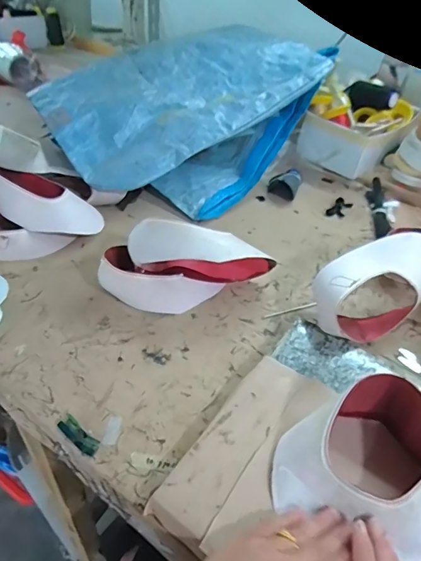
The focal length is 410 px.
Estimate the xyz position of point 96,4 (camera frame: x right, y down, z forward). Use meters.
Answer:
(-0.387, -0.939, 1.395)

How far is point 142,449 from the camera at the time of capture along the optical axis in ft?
1.429

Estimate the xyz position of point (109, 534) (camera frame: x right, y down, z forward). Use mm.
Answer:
(-247, 621, 1001)

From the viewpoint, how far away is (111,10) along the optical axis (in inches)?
58.28

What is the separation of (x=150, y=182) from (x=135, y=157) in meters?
0.050

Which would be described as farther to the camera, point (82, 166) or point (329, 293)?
point (82, 166)

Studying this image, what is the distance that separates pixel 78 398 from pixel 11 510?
30.77 inches

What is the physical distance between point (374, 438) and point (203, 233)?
0.319m

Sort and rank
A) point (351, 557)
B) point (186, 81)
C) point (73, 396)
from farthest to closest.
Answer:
point (186, 81)
point (73, 396)
point (351, 557)

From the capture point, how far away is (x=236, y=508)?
0.380m

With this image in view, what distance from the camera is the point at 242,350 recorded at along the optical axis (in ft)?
1.778

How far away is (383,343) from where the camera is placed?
0.564 m

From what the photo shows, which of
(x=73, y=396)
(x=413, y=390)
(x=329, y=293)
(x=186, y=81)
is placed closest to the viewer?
(x=413, y=390)

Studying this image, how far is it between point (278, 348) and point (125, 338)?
20.1 cm

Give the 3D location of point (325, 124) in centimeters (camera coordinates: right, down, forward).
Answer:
(23.1, -31.3, 82.1)

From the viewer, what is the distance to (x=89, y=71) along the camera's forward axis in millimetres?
804

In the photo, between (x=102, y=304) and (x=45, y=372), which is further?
(x=102, y=304)

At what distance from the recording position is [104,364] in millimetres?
512

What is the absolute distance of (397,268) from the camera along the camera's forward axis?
1.778 ft

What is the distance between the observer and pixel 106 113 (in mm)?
782

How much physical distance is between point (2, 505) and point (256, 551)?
97.4 centimetres

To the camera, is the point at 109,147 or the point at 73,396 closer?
the point at 73,396

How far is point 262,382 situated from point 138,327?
0.607ft
